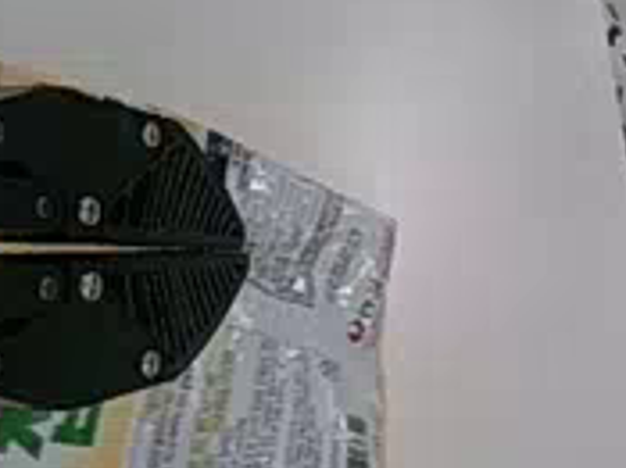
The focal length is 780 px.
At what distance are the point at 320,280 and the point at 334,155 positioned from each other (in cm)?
11.4

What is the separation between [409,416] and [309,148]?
14.7 centimetres

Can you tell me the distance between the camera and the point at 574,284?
49.0 cm

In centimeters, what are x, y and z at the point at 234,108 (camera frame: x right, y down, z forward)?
(-3.6, -6.1, 39.9)

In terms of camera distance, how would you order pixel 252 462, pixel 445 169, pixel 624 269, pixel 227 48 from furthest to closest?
pixel 624 269 > pixel 445 169 > pixel 227 48 > pixel 252 462

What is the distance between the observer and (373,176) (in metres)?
0.430

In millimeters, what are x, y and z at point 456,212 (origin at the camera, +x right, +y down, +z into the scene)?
(85, -13, 454)

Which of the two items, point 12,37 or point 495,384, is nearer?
point 12,37

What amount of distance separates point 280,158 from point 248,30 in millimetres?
73

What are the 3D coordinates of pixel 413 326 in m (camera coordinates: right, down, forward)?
(0.053, 0.049, 0.407)

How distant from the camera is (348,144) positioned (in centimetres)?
42.8

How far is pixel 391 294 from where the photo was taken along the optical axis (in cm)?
40.8

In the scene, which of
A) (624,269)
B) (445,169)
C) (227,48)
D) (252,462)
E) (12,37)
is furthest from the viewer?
(624,269)

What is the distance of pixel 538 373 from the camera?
444 millimetres

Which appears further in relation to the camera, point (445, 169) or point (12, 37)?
point (445, 169)

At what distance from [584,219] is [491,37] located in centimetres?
14.4

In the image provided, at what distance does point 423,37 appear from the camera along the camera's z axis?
1.614ft

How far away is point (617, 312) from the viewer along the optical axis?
50.2 centimetres

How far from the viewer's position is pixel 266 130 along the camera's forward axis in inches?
15.87

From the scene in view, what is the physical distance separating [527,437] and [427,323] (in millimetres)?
90

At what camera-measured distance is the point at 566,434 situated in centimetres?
43.9

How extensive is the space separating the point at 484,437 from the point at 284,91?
0.212 m

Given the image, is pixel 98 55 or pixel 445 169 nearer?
pixel 98 55
